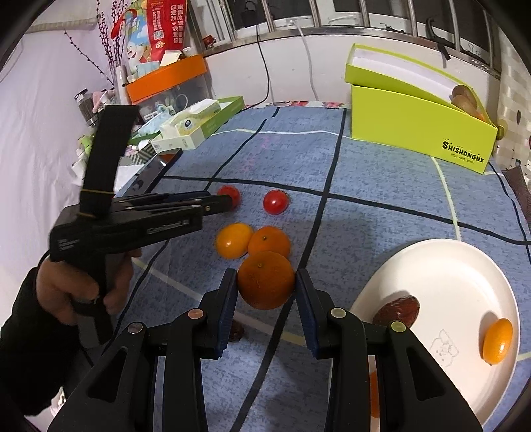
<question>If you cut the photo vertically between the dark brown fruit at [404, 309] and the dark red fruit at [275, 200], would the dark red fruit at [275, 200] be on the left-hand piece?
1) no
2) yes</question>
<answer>2</answer>
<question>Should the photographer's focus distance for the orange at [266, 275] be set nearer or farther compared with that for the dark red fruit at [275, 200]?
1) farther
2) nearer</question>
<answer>2</answer>
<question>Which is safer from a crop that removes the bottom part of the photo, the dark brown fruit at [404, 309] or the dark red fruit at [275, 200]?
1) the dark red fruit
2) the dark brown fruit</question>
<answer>1</answer>
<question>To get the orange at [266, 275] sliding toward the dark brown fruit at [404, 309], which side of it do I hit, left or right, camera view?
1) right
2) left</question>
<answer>2</answer>
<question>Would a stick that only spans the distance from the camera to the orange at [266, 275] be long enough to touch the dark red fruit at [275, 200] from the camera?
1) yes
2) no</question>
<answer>2</answer>
